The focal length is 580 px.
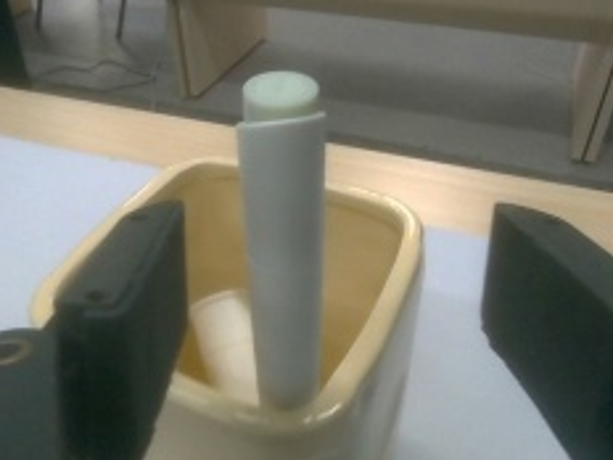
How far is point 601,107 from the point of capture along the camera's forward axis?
1539 mm

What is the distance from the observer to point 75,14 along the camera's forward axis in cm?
249.4

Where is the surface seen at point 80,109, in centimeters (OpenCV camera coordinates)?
(-19.4, -10.3, 48.2)

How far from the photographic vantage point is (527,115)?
1.90 meters

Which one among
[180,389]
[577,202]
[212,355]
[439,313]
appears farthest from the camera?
[577,202]

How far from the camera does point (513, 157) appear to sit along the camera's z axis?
171.1 centimetres

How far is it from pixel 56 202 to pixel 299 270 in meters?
0.31

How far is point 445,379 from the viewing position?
0.26 metres

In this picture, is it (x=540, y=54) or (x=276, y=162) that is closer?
(x=276, y=162)

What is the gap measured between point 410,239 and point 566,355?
3.06 inches

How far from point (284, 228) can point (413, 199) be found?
0.32 m

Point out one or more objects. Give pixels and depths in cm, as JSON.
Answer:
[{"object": "white pen", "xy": [281, 244], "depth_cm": 7.7}, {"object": "cup", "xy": [254, 453], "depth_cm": 11.9}]

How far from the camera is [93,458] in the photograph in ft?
0.23

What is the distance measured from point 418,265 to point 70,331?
10.3 cm

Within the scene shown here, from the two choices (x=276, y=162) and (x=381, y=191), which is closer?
(x=276, y=162)

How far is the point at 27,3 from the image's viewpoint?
8.056ft

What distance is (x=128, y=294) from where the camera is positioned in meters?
0.07

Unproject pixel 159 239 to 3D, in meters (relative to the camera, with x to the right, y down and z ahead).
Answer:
(-0.022, 0.001, 0.085)
